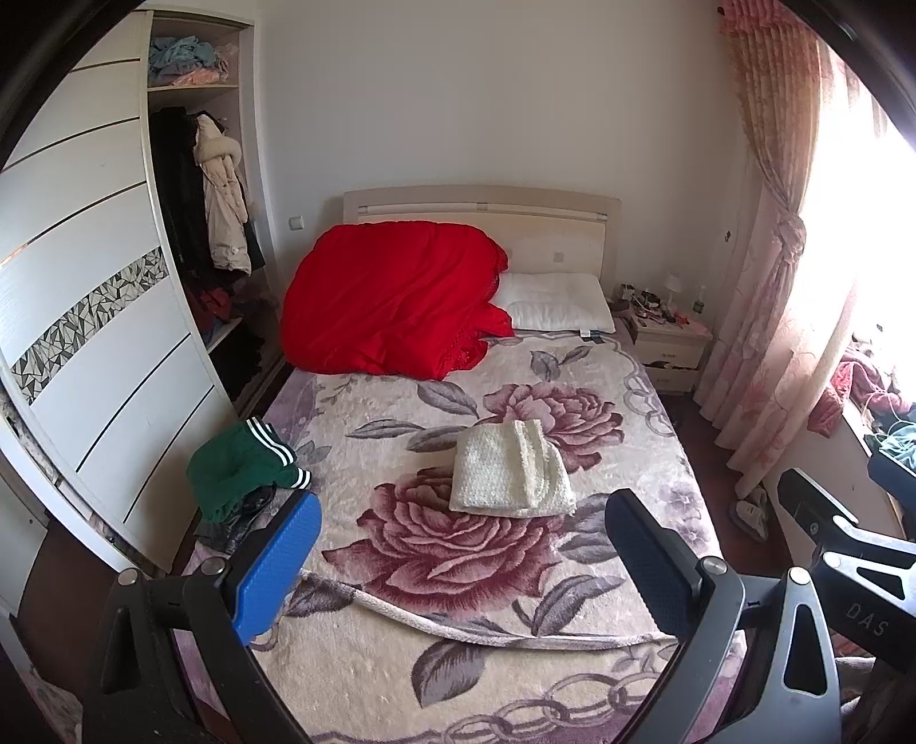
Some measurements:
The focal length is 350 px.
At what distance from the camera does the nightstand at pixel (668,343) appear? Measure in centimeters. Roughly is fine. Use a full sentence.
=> The estimated depth of the nightstand at pixel (668,343) from the camera is 152 cm.
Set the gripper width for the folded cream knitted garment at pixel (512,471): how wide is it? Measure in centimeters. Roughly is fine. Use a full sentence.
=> The estimated width of the folded cream knitted garment at pixel (512,471) is 25 cm.
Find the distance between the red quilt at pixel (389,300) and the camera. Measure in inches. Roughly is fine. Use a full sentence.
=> Measured from the camera, the red quilt at pixel (389,300) is 47 in away.
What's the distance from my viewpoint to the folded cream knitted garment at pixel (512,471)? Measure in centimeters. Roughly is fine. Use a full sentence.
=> The z-distance from the camera to the folded cream knitted garment at pixel (512,471) is 74 cm.
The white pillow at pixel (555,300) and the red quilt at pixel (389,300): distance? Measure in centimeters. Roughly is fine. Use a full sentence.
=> From the white pillow at pixel (555,300) to the red quilt at pixel (389,300) it is 71 cm.
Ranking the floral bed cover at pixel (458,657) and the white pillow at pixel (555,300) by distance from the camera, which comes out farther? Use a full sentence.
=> Of the floral bed cover at pixel (458,657) and the white pillow at pixel (555,300), the more remote from the camera is the white pillow.
